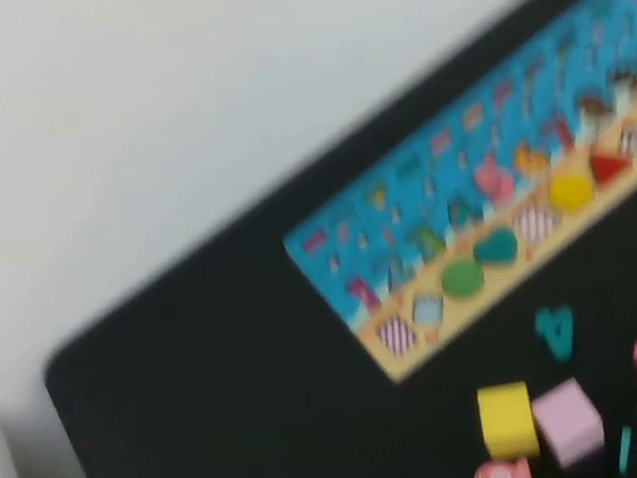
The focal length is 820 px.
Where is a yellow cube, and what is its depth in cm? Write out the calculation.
Position in the image: (503, 404)
Edges: (500, 386), (514, 456)
Size in pixels = √((514 − 500)² + (456 − 386)²) = 71 px
Real size ≈ 5.1 cm
Depth = focal length × real size / size in pixels = 820 × 5.1 / 71 = 58.9 cm
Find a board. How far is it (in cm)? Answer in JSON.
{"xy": [491, 187], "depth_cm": 76.0}
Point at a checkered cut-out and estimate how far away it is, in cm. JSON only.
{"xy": [397, 336], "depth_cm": 70.5}
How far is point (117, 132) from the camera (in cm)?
69.3
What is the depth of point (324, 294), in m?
0.75
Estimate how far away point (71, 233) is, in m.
0.73
